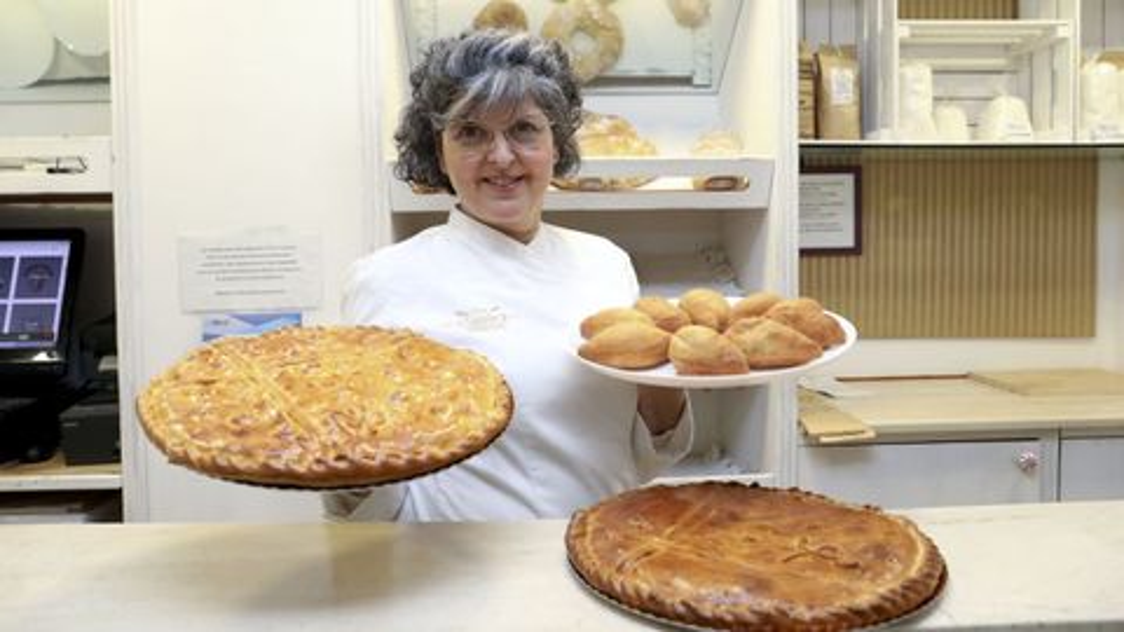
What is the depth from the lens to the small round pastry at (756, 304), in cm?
99.8
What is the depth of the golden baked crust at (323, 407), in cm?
79.1
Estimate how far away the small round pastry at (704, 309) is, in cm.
100.1
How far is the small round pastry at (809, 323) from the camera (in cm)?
94.0
